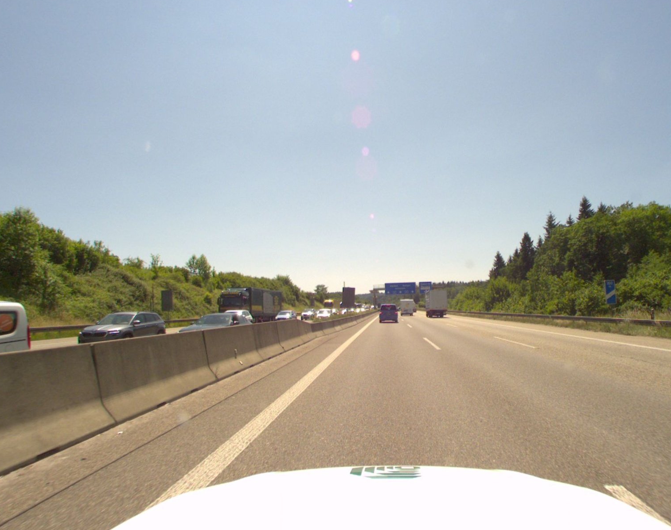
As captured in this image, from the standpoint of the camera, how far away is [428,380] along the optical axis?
8.66 m

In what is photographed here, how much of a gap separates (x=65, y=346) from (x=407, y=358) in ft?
29.5

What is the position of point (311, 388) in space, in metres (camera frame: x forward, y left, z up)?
(8.19, 0.43, -2.35)

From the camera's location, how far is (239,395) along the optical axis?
776 centimetres

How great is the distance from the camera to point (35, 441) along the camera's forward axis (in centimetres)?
479

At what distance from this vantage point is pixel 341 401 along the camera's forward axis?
22.9 ft

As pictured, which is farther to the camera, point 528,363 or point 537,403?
point 528,363

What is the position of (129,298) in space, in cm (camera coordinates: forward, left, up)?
(4421, 1981, -342)

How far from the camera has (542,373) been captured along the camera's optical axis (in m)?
9.15

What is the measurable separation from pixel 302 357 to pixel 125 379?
24.8ft

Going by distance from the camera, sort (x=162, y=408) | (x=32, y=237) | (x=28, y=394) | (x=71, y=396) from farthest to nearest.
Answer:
1. (x=32, y=237)
2. (x=162, y=408)
3. (x=71, y=396)
4. (x=28, y=394)

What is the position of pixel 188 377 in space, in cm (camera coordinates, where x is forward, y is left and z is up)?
(846, 278, -216)

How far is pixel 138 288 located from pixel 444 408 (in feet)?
154

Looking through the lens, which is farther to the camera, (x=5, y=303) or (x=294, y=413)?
(x=5, y=303)

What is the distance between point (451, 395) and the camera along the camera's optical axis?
23.4ft

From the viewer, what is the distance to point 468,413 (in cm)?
580

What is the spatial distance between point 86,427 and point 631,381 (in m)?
9.27

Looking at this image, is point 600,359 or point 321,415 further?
point 600,359

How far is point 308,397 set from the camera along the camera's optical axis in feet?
23.9

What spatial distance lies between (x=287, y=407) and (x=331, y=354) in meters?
7.52

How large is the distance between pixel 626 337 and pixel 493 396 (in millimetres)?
15667

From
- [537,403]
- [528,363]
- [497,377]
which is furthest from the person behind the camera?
[528,363]

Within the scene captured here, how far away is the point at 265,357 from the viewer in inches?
520
